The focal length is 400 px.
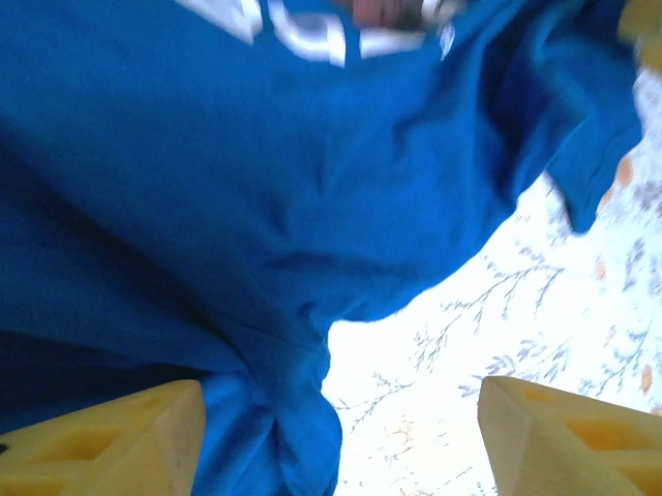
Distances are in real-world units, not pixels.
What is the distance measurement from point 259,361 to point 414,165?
11.0 centimetres

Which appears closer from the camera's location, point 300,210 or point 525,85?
point 300,210

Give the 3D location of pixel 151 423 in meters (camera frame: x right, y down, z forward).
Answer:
(-0.032, 0.031, 0.070)

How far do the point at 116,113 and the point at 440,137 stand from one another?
131 millimetres

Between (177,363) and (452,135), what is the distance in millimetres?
147

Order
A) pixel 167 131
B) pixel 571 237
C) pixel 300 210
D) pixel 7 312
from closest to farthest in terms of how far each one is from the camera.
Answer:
pixel 7 312
pixel 167 131
pixel 300 210
pixel 571 237

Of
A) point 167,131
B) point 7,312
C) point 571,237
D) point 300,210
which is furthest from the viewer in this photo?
point 571,237

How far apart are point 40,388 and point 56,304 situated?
0.02m

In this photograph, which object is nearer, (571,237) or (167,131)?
(167,131)

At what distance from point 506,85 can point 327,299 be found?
0.14m

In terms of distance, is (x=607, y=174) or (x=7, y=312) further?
(x=607, y=174)

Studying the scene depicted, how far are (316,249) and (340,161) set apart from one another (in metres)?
0.04

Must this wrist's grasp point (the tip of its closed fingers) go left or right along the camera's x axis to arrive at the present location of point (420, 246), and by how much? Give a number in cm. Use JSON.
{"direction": "right", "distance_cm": 3.7}

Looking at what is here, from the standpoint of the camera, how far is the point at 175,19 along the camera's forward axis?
12.6 centimetres

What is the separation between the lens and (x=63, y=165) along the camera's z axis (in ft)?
0.36

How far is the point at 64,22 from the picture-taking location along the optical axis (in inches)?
4.29

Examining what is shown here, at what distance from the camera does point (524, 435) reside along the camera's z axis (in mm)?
72

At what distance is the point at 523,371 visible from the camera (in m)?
0.23

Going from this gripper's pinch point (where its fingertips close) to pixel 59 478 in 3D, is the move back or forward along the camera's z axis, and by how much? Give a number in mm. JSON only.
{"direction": "back", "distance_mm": 37}

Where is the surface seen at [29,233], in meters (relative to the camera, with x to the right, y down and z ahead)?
(-0.082, -0.004, 0.107)

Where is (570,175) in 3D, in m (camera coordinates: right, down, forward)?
(0.150, -0.047, 0.253)

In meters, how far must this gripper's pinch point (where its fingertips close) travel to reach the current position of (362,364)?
0.07

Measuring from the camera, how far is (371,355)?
0.556 feet

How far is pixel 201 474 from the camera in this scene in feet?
0.41

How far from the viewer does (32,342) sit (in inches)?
4.14

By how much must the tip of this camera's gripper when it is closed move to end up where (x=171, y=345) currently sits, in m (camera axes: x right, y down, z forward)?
(-0.050, -0.006, 0.025)

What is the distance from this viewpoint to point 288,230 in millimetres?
148
